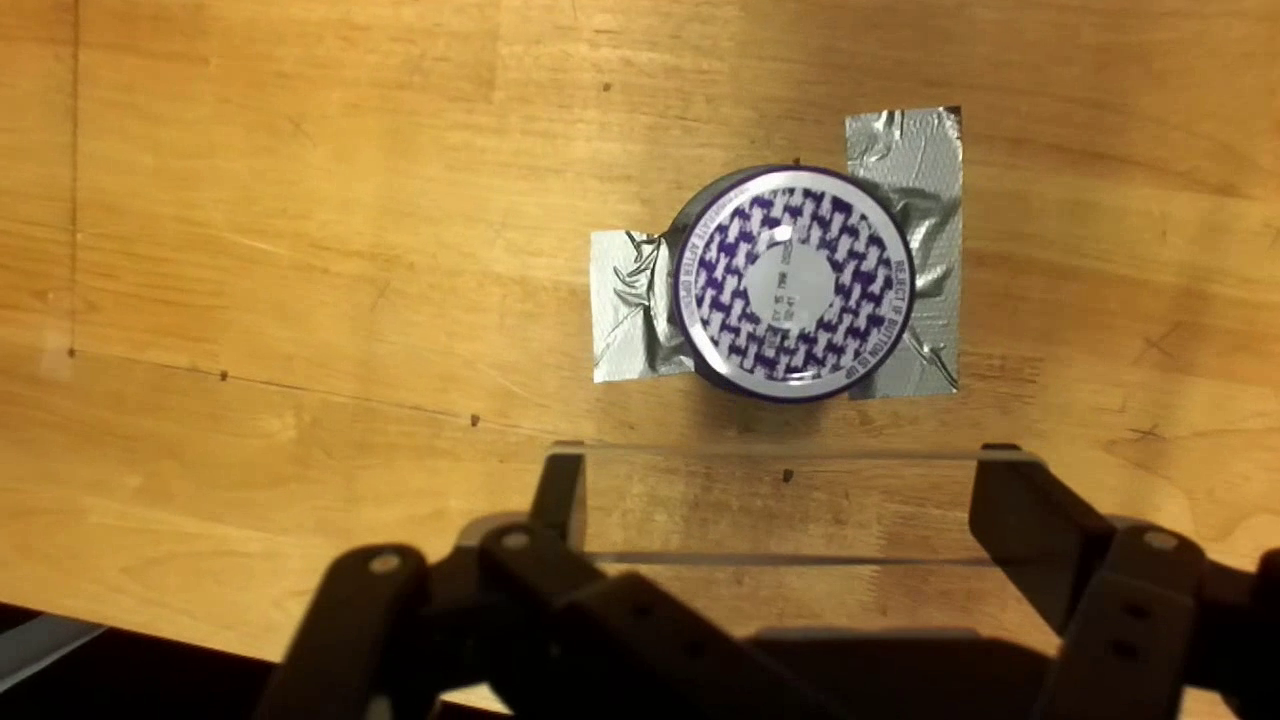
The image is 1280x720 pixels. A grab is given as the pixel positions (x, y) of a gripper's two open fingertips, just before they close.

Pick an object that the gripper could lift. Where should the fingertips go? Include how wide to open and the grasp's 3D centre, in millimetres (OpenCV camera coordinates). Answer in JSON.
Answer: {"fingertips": [[734, 423], [831, 145]], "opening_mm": 90, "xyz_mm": [43, -23, 226]}

